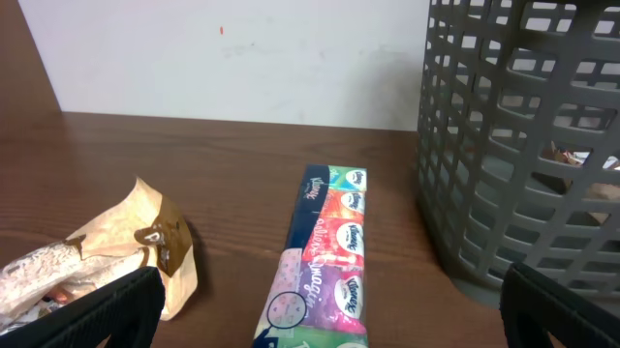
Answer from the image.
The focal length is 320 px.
| L/R of the colourful tissue pack located at (325, 261) w.r.t. gripper | right |
| jaw tips to the colourful tissue pack located at (325, 261) forward along the gripper's axis (m) | 0.118 |
